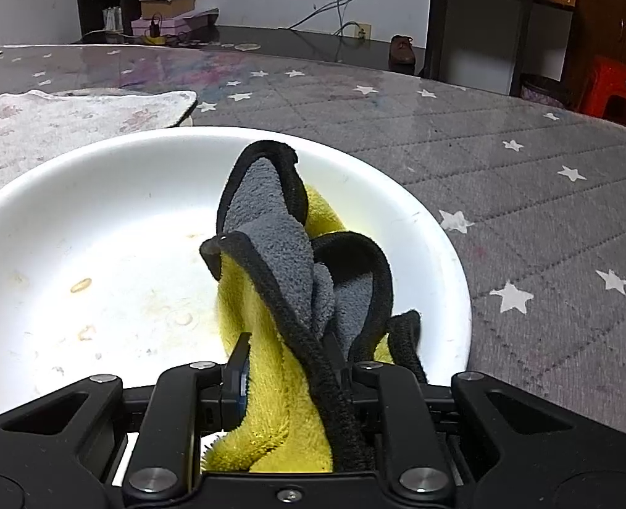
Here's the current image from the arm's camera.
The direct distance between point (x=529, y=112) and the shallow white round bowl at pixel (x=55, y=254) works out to 18.1 in.
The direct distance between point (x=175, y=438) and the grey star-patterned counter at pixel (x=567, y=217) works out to 11.8 in.
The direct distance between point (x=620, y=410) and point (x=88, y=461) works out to 8.2 in.
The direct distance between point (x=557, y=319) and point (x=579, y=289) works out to 1.3 in.
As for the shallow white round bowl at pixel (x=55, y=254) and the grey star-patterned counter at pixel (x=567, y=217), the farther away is the grey star-patterned counter.
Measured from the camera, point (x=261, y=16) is 90.9 in away.
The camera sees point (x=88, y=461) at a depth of 2.4 in.
